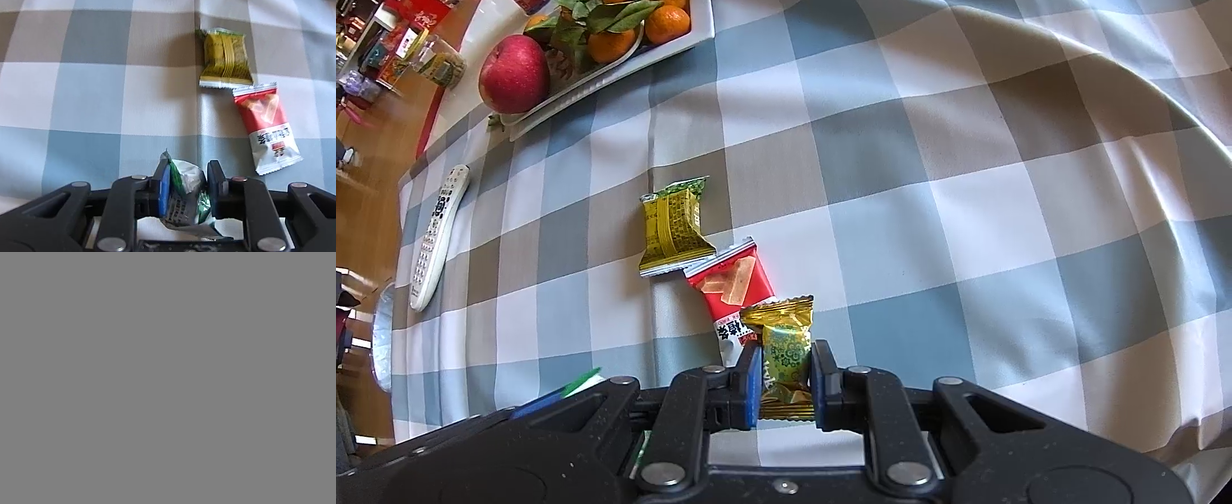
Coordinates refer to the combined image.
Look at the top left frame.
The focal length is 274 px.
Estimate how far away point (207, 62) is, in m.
0.242
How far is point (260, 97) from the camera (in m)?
0.248
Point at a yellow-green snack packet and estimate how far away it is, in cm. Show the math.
Pixel: (224, 57)
Opposite edges: (203, 54), (247, 58)
Span in pixels = √((247 − 203)² + (58 − 54)²) = 44 px
Physical span ≈ 4.0 cm
Distance from the camera = focal length × physical span / span in pixels = 274 × 4.0 / 44 = 24.9 cm
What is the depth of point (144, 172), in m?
0.217
